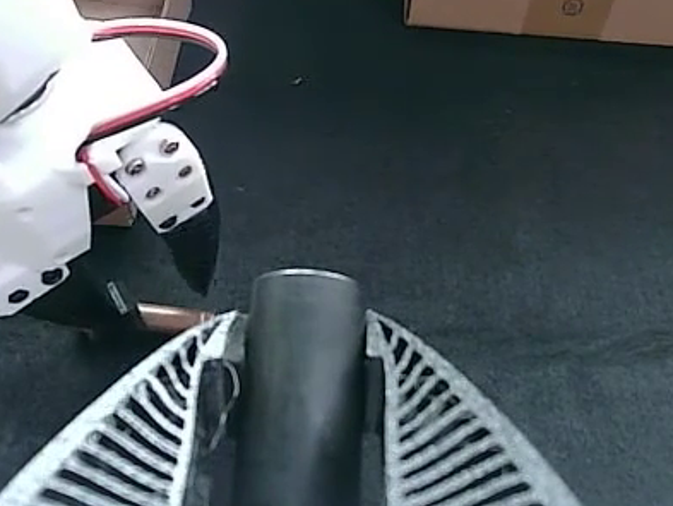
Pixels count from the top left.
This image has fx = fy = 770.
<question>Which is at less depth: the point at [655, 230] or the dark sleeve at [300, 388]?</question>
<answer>dark sleeve at [300, 388]</answer>
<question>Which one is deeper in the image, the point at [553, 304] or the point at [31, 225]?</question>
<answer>point at [553, 304]</answer>
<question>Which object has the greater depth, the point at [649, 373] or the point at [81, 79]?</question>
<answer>point at [649, 373]</answer>
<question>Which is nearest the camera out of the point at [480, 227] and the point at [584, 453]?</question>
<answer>point at [584, 453]</answer>
